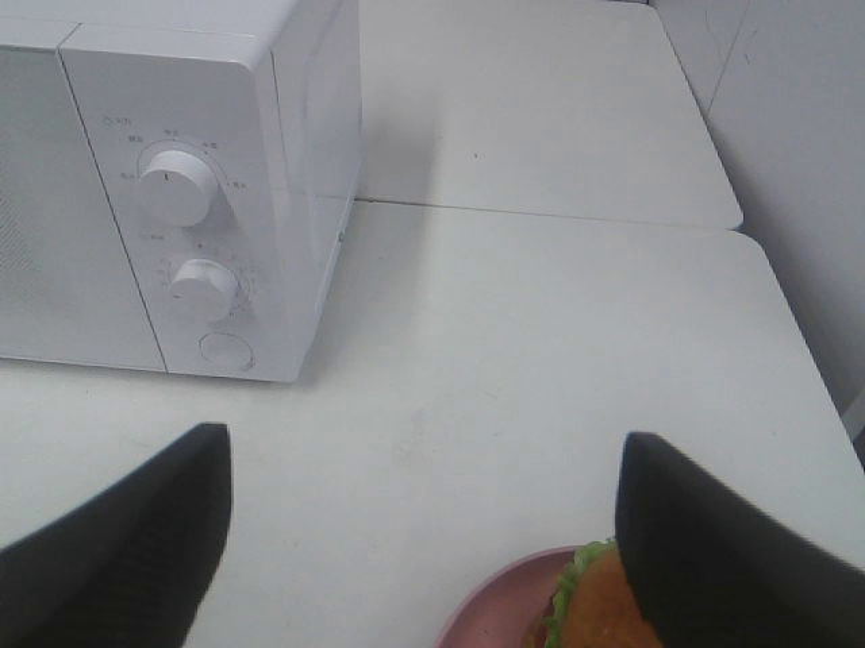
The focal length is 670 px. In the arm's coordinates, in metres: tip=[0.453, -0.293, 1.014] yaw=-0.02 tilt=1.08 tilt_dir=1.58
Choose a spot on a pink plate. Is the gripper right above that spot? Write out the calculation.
Pink plate: pixel (503, 597)
Spot straight below the gripper: below the picture
Gap right in the picture ≈ 0.030 m
Gap up in the picture ≈ 0.065 m
Picture right, in the arm's axes = (cos(yaw), sin(yaw)) = (cos(-0.02), sin(-0.02)) = (1.000, -0.020)
Picture up, in the arm's axes = (-sin(yaw), cos(yaw)) = (0.020, 1.000)
Move = gap right · picture right + gap up · picture up = 0.030 · (1.000, -0.020) + 0.065 · (0.020, 1.000) = (0.031, 0.064) m
Target = tip + move = (0.453, -0.293) + (0.031, 0.064) = (0.484, -0.229) m
Distance to move = √(0.031² + 0.064²) = 0.071 m
Lined up (within 0.02 m)? 0.071 ≥ 0.02, so no
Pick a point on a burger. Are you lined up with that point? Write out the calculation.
Burger: pixel (608, 614)
Spot straight below the gripper: below the picture
Gap right in the picture ≈ 0.069 m
Gap up in the picture ≈ 0.034 m
Picture right, in the arm's axes = (cos(yaw), sin(yaw)) = (cos(-0.02), sin(-0.02)) = (1.000, -0.020)
Picture up, in the arm's axes = (-sin(yaw), cos(yaw)) = (0.020, 1.000)
Move = gap right · picture right + gap up · picture up = 0.069 · (1.000, -0.020) + 0.034 · (0.020, 1.000) = (0.070, 0.033) m
Target = tip + move = (0.453, -0.293) + (0.070, 0.033) = (0.523, -0.260) m
Distance to move = √(0.070² + 0.033²) = 0.077 m
Lined up (within 0.02 m)? 0.077 ≥ 0.02, so no
